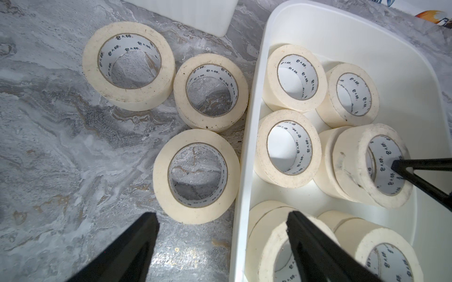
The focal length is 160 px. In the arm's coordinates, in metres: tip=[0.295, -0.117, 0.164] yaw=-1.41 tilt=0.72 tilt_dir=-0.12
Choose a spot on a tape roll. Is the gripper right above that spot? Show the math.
Tape roll: pixel (201, 209)
Going straight down, the gripper lands at: (199, 190)
Error right in the image ≈ 0.000 m
Error up in the image ≈ -0.017 m
Image right, in the arm's axes = (cos(yaw), sin(yaw)) = (cos(-1.41), sin(-1.41)) = (0.160, -0.987)
Image up, in the arm's axes = (-sin(yaw), cos(yaw)) = (0.987, 0.160)
Move = error right × image right + error up × image up = 0.000 × (0.160, -0.987) + (-0.017) × (0.987, 0.160) = (-0.017, -0.003) m
New position = tip + move = (0.295, -0.117) + (-0.017, -0.003) = (0.278, -0.120) m
Distance to move = √((-0.017)² + (-0.003)²) = 0.017 m
Lined up (within 0.02 m)? 0.017 < 0.02, so yes
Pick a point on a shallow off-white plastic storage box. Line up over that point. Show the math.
Shallow off-white plastic storage box: pixel (338, 35)
Going straight down, the gripper lands at: (199, 190)
Error right in the image ≈ 0.230 m
Error up in the image ≈ 0.244 m
Image right, in the arm's axes = (cos(yaw), sin(yaw)) = (cos(-1.41), sin(-1.41)) = (0.160, -0.987)
Image up, in the arm's axes = (-sin(yaw), cos(yaw)) = (0.987, 0.160)
Move = error right × image right + error up × image up = 0.230 × (0.160, -0.987) + 0.244 × (0.987, 0.160) = (0.278, -0.188) m
New position = tip + move = (0.295, -0.117) + (0.278, -0.188) = (0.573, -0.305) m
Distance to move = √(0.278² + (-0.188)²) = 0.336 m
Lined up to begin with (within 0.02 m)? 0.336 ≥ 0.02, so no
